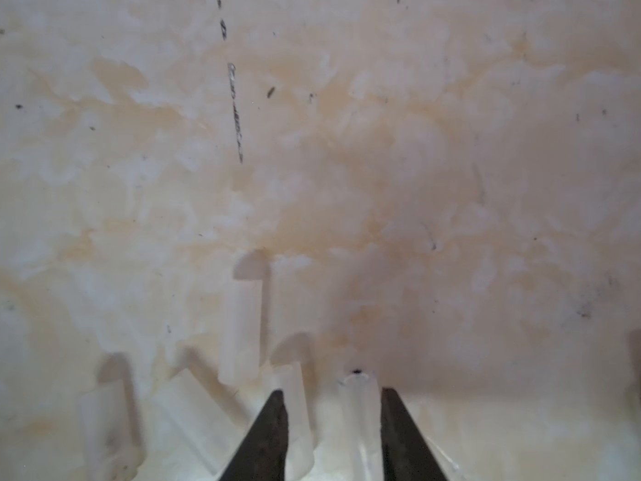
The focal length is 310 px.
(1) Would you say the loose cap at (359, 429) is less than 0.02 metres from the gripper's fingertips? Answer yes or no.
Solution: No
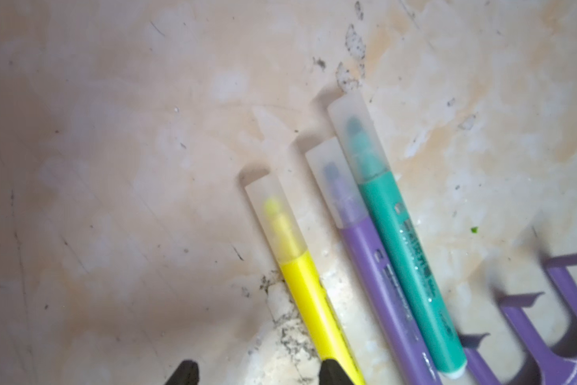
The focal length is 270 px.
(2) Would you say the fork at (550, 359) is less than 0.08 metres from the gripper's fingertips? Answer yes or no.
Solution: No
